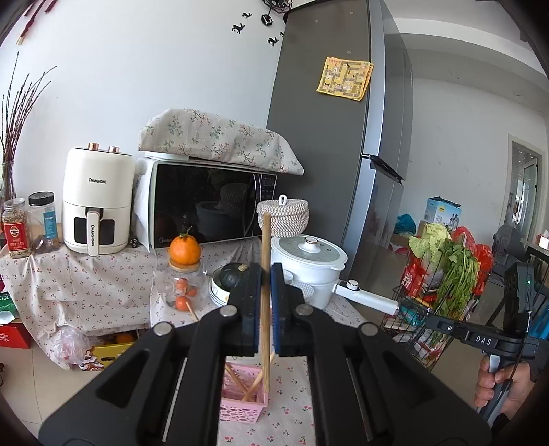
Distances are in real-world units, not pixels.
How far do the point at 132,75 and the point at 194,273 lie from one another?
2.489 ft

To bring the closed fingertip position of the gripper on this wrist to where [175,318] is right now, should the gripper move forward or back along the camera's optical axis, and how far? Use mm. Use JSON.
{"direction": "forward", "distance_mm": 317}

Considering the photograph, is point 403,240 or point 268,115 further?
point 403,240

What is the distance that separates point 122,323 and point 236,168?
62.3cm

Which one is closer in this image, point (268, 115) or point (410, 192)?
point (268, 115)

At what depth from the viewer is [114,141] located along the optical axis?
0.604m

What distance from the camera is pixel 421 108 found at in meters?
2.139

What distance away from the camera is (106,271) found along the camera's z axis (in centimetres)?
47.1

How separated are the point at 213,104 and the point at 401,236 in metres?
2.596

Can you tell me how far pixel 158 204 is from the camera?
51.0 centimetres

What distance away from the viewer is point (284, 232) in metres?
0.638

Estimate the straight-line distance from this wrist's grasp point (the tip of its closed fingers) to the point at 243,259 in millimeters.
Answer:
721

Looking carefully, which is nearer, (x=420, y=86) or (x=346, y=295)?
(x=346, y=295)

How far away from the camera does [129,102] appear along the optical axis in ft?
1.943

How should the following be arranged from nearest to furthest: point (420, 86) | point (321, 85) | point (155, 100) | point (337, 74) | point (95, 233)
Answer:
point (95, 233) < point (155, 100) < point (337, 74) < point (321, 85) < point (420, 86)

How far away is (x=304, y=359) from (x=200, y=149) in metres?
0.583

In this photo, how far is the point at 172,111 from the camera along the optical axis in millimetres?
442

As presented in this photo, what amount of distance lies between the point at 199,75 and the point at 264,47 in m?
0.459

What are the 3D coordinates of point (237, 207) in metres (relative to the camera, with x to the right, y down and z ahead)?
(-0.094, -0.030, 0.713)

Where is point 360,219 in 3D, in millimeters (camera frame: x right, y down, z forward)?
(360, 14, 738)

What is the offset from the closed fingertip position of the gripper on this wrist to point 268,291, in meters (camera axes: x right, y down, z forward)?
(0.002, 0.009, -0.014)

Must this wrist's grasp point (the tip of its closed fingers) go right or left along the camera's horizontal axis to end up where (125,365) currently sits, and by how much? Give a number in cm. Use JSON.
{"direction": "left", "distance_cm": 4.5}

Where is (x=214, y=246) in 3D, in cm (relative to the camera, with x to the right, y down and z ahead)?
(-17.8, 10.9, 73.2)

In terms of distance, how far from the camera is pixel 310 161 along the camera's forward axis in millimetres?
883

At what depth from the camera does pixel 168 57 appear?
0.618m

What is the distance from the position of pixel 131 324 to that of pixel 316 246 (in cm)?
63.9

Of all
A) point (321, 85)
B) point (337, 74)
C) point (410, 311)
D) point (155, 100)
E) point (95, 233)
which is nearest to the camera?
point (95, 233)
